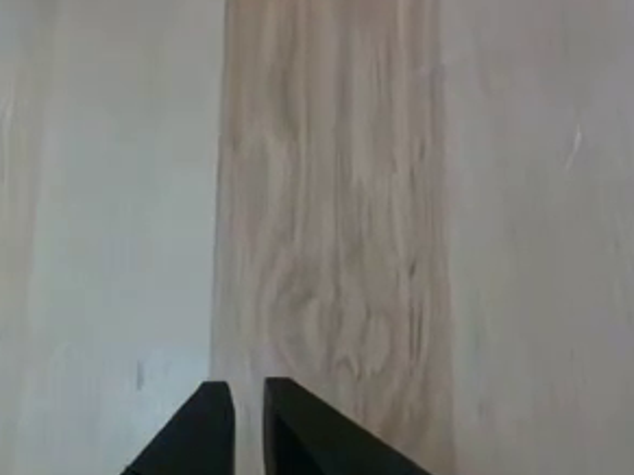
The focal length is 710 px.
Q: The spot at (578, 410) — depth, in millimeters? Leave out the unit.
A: 134
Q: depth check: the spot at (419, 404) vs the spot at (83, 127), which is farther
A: spot at (83, 127)
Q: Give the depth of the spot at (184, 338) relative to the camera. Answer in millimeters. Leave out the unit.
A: 145
